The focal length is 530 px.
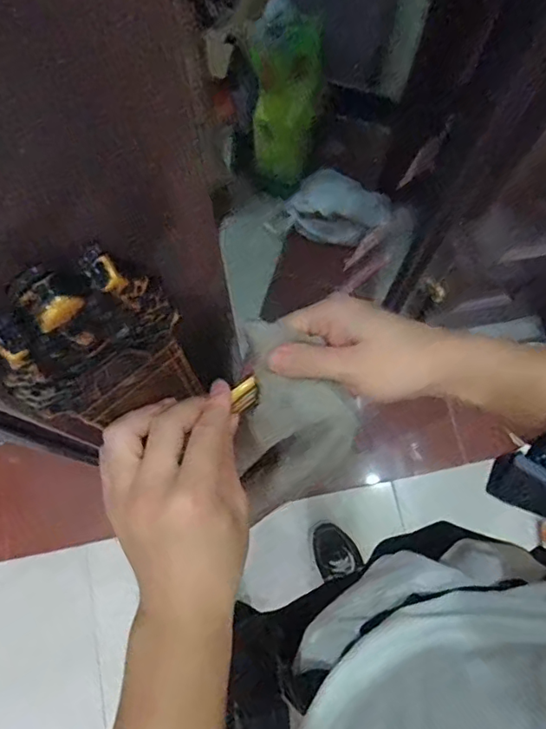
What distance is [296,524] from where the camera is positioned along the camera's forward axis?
133.4 cm

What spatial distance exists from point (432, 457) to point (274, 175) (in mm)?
856

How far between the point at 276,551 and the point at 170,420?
3.594ft

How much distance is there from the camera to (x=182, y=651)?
298mm

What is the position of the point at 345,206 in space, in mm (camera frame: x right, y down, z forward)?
(197, -429, 1456)

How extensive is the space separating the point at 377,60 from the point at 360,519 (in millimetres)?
1191

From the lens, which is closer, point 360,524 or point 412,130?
point 360,524

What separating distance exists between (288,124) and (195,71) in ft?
0.87

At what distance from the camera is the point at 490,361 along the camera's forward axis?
33.8 cm

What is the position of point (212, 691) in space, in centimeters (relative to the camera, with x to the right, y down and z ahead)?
(-3.3, 18.1, 29.6)

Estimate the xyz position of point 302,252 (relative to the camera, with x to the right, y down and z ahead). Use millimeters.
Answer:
(85, -327, 1555)

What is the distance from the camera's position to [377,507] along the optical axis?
53.50 inches

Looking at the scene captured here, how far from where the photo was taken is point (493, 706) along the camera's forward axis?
11.60 inches

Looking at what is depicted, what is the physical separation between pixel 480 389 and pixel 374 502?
107.6 cm

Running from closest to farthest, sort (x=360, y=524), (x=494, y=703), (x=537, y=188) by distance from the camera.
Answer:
(x=494, y=703)
(x=537, y=188)
(x=360, y=524)

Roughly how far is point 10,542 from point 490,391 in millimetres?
1419

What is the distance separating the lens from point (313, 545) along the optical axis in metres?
1.31

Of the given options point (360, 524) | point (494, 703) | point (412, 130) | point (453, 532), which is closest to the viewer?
point (494, 703)

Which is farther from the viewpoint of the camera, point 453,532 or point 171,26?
point 171,26

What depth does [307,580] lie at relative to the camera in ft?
4.28

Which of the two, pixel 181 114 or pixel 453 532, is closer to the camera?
pixel 453 532

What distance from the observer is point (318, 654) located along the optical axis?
44.2cm

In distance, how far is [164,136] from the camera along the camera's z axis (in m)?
1.45
